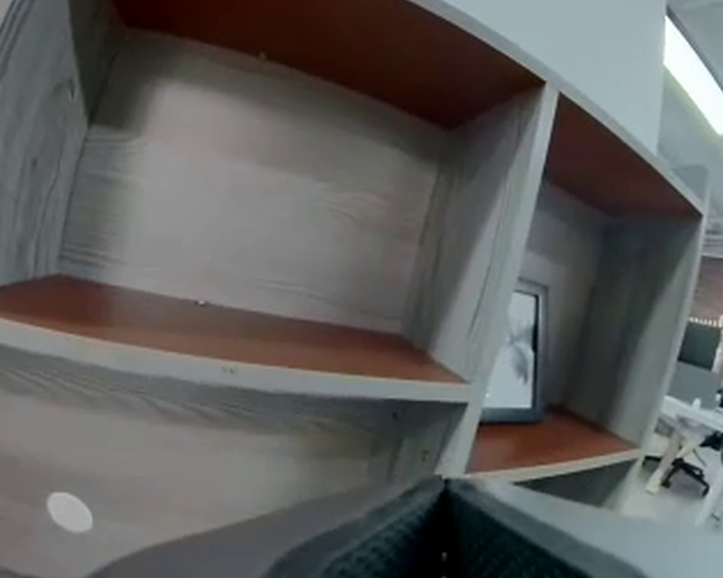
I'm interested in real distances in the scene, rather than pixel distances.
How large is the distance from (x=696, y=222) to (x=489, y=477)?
13.36 inches

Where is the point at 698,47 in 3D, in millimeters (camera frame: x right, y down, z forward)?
(1494, -1202, 970)

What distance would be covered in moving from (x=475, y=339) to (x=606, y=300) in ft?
0.91

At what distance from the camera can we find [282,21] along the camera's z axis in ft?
0.68

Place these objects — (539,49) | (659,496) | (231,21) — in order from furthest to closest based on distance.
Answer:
(659,496)
(539,49)
(231,21)

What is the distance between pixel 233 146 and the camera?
0.888 feet

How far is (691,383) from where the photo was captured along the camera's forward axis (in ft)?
5.03

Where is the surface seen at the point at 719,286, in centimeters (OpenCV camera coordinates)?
(464.4, -10.0, 309.4)

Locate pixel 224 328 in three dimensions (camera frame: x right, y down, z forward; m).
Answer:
(-0.087, 0.024, 0.221)

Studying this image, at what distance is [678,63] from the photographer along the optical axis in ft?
3.55

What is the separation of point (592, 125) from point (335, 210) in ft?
0.71

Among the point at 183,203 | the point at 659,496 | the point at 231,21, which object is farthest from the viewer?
the point at 659,496

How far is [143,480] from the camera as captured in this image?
280 millimetres

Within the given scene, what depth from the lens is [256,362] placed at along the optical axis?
0.17 meters

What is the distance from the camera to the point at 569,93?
0.622 feet

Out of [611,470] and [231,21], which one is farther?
[611,470]

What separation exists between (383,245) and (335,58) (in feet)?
0.51

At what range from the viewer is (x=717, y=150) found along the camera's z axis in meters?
1.92

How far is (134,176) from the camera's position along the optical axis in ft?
0.84

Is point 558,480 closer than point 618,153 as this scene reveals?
No

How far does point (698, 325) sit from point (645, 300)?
2259 mm

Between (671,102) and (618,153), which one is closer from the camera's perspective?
(618,153)

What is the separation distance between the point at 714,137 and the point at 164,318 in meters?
3.56
